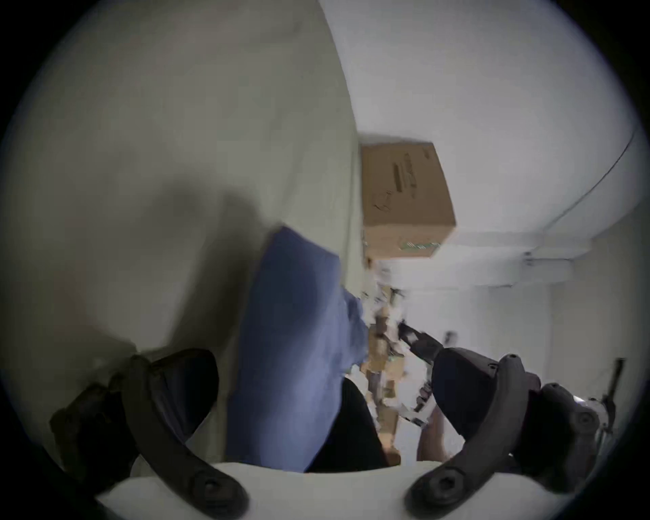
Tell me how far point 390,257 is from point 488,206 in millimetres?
1221

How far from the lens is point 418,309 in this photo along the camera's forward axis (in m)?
3.209

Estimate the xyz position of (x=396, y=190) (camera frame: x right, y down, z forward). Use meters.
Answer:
(0.370, -0.361, 0.915)

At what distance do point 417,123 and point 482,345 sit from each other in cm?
391.5

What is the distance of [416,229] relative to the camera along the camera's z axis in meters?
0.884

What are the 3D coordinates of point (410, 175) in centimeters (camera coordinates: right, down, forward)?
(46.4, -46.3, 92.0)

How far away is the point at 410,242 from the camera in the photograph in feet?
3.416

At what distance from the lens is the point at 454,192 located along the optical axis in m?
1.331

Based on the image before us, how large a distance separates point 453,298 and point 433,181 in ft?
10.067

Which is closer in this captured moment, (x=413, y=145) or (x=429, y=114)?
(x=429, y=114)

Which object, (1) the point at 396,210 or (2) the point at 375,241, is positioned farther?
(2) the point at 375,241

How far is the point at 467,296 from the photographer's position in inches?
117.50

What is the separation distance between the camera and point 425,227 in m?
0.853

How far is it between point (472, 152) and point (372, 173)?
772 mm

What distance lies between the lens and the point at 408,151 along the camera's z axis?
3.185 ft

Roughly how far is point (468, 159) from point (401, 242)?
2.699ft

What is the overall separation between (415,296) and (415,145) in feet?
9.572

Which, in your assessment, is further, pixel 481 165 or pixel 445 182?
pixel 481 165

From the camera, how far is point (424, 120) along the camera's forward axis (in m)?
0.814

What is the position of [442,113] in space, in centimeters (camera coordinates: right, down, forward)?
(64.3, -80.7, 72.1)

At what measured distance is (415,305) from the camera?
324.1 centimetres
